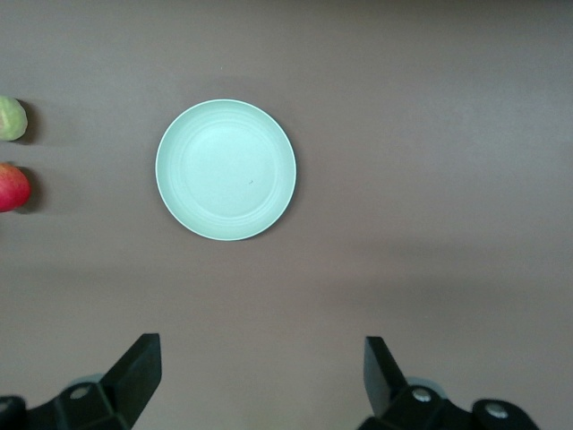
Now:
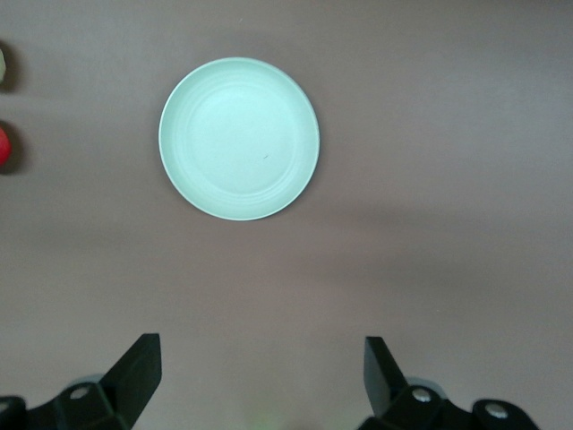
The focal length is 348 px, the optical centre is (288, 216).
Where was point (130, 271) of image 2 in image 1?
[135, 294]
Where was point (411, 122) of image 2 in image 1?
[379, 142]
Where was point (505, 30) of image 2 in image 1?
[453, 58]
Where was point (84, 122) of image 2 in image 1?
[92, 163]
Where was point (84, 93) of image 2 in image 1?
[92, 139]
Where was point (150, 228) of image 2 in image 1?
[152, 253]
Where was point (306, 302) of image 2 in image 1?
[298, 314]
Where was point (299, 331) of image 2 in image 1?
[294, 343]
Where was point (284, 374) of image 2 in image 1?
[283, 386]
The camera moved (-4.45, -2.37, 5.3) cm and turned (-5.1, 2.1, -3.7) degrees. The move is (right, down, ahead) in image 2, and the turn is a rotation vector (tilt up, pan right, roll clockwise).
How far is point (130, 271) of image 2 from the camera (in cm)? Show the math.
In image 1: (135, 294)
Lens distortion: small
Without the rotation = (135, 294) rotated by (5.1, -2.1, 3.7) degrees = (118, 253)
Disparity in y = 253 − 271 = -18 px
Pixels from centre = 253 − 216 = 37 px
Depth = (focal length × move down − pixels from centre × move ahead) / disparity = (348 × (-2.37) − 37 × 5.3) / (-18) = (-824.76 − 196.1) / (-18) = -1020.86 / (-18) = 56.7 cm
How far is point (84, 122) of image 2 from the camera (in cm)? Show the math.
In image 1: (92, 163)
Lens distortion: small
Without the rotation = (92, 163) rotated by (5.1, -2.1, 3.7) degrees = (76, 116)
Disparity in x = 76 − 84 = -8 px, too small to triangulate
Depth ≈ 50.1 cm
